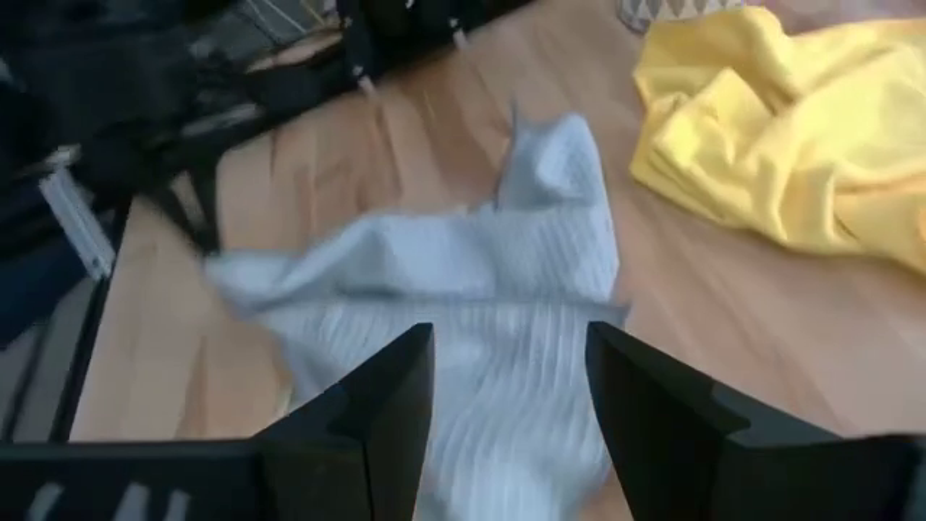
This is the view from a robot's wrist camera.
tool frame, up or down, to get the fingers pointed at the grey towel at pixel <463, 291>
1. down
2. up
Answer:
1
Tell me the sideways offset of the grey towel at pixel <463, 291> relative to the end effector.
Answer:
Left 1.6 centimetres.
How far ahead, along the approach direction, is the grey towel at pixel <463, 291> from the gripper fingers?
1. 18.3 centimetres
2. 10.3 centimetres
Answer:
1
